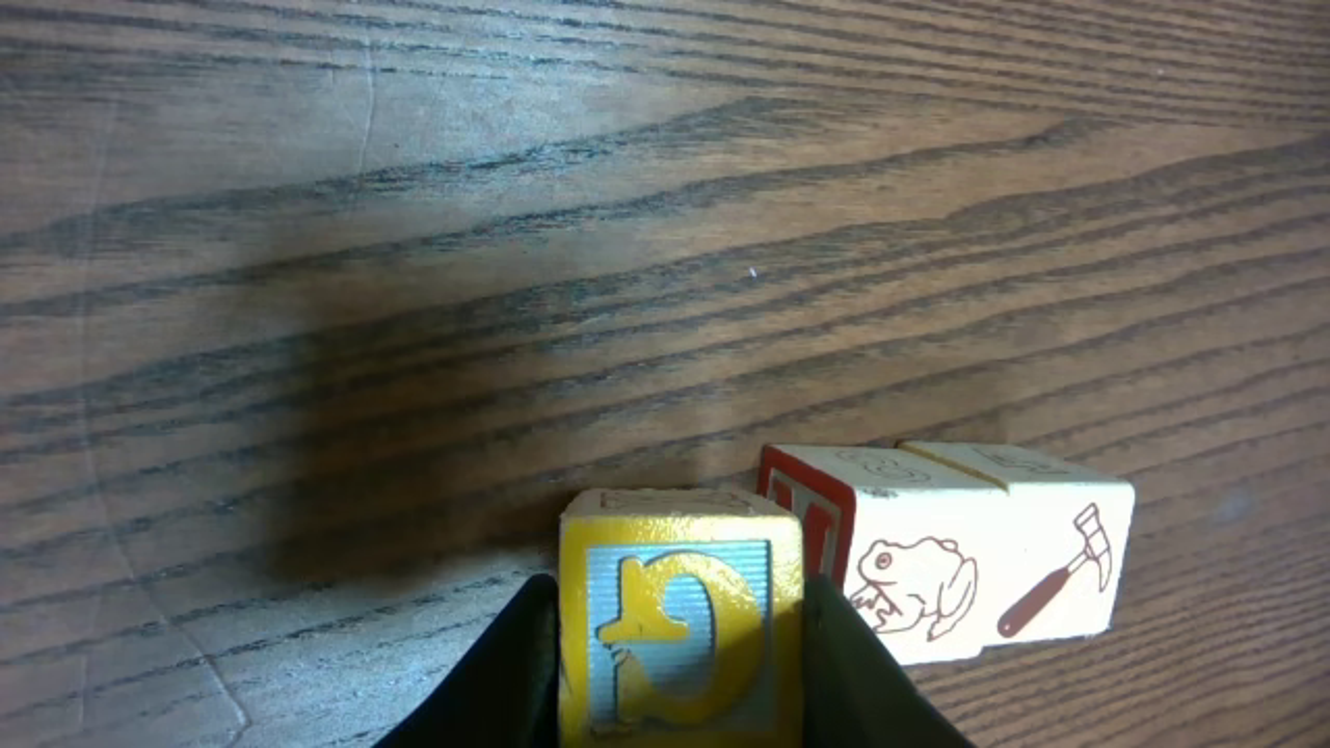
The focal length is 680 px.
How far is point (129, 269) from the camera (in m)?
0.09
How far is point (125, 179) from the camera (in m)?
0.09
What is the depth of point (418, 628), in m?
0.11
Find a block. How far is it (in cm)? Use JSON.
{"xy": [680, 559], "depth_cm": 7.9}
